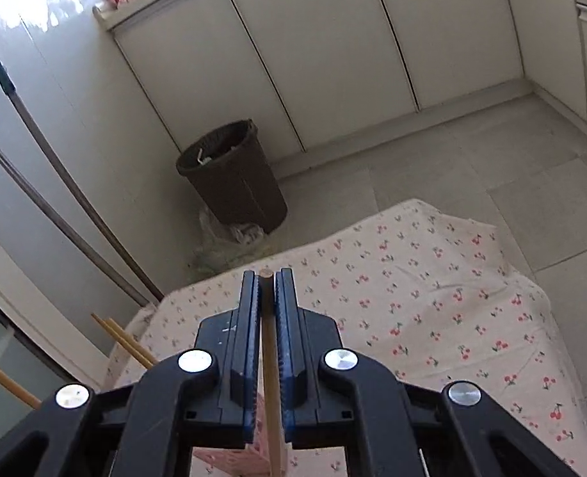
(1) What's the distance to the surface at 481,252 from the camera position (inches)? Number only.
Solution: 21
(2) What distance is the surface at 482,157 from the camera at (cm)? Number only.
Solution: 102
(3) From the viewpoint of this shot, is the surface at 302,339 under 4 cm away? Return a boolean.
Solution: False
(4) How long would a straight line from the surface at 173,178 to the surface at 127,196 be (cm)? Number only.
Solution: 25
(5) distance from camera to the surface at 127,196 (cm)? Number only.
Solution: 98
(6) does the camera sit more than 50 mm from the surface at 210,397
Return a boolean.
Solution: True
